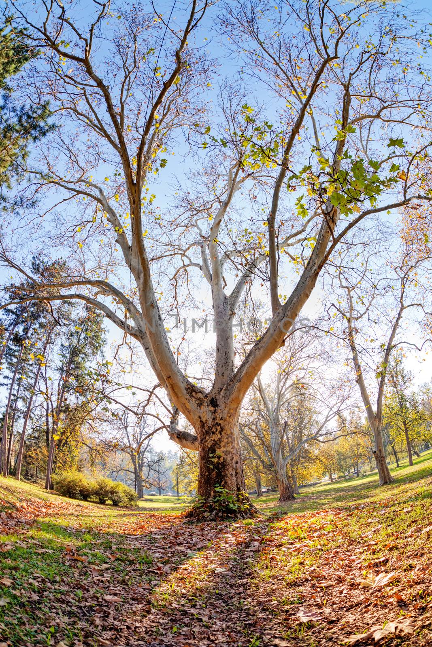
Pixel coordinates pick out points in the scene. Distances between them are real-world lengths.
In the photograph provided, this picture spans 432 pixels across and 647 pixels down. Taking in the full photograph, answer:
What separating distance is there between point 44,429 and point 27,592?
2864 centimetres

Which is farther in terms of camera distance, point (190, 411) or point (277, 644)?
point (190, 411)

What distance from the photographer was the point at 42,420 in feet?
89.4

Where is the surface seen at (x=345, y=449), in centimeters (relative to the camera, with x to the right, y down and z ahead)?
(1476, 1432, 4059)

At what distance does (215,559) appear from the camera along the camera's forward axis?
4.32m

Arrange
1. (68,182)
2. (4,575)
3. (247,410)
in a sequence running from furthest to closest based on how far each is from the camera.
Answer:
1. (247,410)
2. (68,182)
3. (4,575)

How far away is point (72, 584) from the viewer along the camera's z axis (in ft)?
9.54

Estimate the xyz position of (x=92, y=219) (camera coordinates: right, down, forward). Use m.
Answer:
(-3.14, -2.65, 9.10)

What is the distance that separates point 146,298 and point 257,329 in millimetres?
5507

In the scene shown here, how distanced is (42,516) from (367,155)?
11.8 meters

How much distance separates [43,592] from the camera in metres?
2.62

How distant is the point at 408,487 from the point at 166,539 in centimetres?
548

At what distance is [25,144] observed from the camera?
29.3ft

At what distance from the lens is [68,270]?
9.77m

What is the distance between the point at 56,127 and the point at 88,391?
6321 mm

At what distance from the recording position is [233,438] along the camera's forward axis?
7395mm

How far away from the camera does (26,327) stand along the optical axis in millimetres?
21359

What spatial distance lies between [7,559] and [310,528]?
395cm

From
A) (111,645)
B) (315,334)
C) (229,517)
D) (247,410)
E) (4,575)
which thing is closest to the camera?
(111,645)

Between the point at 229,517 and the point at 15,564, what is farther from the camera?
the point at 229,517

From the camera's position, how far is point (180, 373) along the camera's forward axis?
7.65m

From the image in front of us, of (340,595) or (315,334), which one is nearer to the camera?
(340,595)

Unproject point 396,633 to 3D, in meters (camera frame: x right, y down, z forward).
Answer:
(0.98, 1.68, 1.93)
